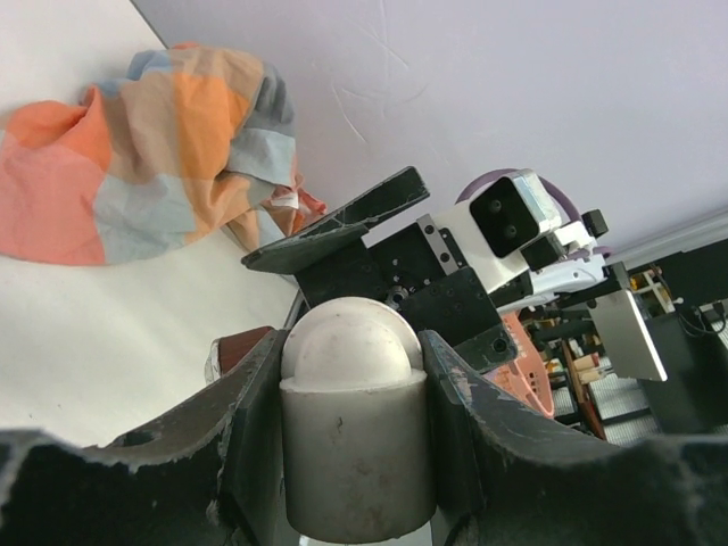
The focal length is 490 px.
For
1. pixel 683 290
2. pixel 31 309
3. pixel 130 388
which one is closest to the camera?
pixel 31 309

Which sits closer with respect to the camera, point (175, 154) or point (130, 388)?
point (130, 388)

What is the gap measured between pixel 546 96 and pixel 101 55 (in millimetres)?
579

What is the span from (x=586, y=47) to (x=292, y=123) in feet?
1.370

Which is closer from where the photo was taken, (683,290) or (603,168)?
(603,168)

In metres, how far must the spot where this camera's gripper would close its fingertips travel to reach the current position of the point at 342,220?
0.135

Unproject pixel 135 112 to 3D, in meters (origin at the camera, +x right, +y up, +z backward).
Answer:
(-0.214, 0.151, -0.458)

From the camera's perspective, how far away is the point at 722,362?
12.136 ft

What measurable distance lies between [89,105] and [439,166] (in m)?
0.499

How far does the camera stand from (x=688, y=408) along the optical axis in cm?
370.6

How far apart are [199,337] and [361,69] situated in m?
0.449

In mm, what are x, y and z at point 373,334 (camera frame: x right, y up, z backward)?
(2, -13, -107)

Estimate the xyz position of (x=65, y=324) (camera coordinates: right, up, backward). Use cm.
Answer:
(-23.5, -4.1, -38.2)

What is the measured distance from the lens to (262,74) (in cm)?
52.7

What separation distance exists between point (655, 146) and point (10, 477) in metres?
0.863

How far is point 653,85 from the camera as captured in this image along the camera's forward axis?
27.11 inches

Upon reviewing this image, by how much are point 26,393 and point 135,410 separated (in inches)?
3.42

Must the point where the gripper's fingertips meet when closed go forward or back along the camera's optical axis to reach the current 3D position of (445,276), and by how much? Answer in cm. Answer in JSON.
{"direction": "forward", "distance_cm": 14.8}

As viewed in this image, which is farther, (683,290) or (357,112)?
(683,290)

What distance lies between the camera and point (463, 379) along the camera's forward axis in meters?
0.104

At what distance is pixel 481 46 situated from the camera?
2.228 ft

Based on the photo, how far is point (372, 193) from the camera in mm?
290

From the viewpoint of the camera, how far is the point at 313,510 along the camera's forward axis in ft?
0.318

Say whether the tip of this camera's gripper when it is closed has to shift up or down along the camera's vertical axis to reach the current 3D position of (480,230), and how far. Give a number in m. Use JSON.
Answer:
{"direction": "up", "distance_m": 0.046}

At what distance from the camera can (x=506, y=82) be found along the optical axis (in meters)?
0.703

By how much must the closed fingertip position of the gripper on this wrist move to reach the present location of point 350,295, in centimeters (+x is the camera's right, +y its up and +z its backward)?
(-0.5, 0.5, -15.4)

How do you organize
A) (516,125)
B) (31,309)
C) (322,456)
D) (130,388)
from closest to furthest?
(322,456) → (31,309) → (130,388) → (516,125)
